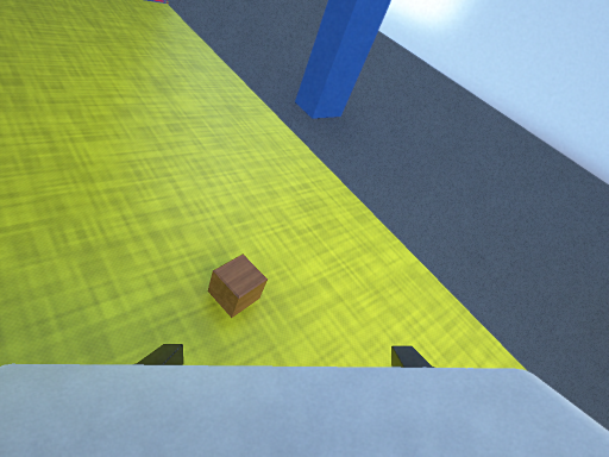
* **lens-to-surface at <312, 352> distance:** 203 mm
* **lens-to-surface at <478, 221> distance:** 2133 mm
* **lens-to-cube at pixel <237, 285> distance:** 191 mm
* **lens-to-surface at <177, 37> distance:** 447 mm
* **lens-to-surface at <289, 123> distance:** 2212 mm
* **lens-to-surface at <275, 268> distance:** 238 mm
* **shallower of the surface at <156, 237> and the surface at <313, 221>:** the surface at <156, 237>
